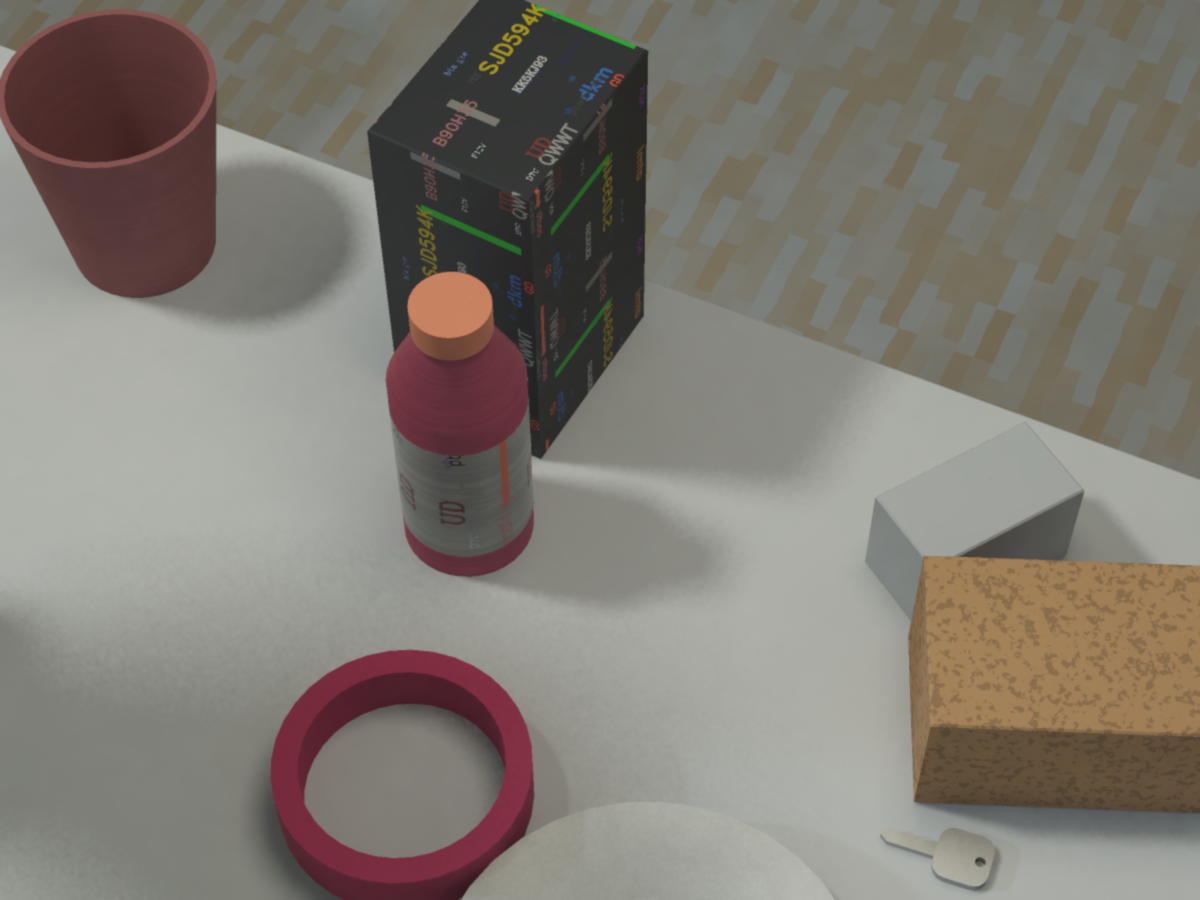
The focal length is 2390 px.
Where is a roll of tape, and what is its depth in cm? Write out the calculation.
Position in the image: (367, 695)
Opposite edges: (271, 775), (532, 775)
Size in the image = 532 − 271 = 261 px
Actual size ≈ 9.5 cm
Distance = focal length × actual size ÷ size in the image = 2390 × 9.5 ÷ 261 = 87.0 cm
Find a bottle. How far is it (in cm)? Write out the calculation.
Position in the image: (461, 431)
Opposite edges: (392, 432), (528, 416)
Size in the image = √((528 − 392)² + (432 − 416)²) = 137 px
Actual size ≈ 5.1 cm
Distance = focal length × actual size ÷ size in the image = 2390 × 5.1 ÷ 137 = 89.0 cm
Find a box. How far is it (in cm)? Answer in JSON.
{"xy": [523, 191], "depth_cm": 85.1}
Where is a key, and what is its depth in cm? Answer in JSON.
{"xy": [950, 855], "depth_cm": 87.2}
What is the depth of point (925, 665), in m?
0.864
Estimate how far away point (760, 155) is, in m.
2.351
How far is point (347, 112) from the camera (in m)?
2.387
